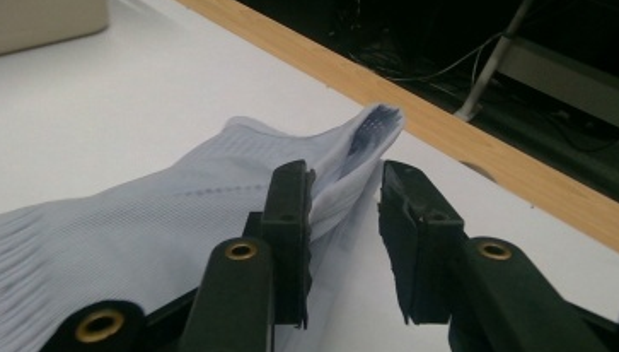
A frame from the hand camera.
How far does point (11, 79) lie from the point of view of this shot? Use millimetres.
~280 mm.
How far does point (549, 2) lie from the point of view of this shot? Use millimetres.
~1273 mm.
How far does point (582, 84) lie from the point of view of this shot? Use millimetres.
~1323 mm.
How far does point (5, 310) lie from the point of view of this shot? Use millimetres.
~130 mm.
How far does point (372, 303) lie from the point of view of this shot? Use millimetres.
~203 mm.
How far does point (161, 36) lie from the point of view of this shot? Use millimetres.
~362 mm.
